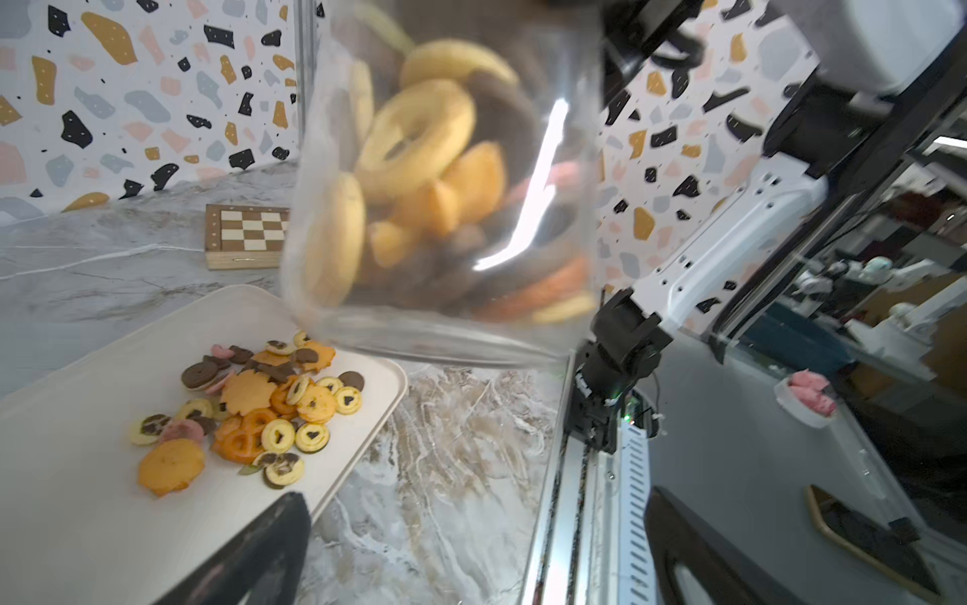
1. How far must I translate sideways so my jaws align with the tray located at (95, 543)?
26.9 centimetres left
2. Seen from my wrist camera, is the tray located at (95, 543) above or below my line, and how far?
15.2 centimetres down
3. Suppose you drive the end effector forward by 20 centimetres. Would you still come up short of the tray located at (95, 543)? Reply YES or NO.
NO
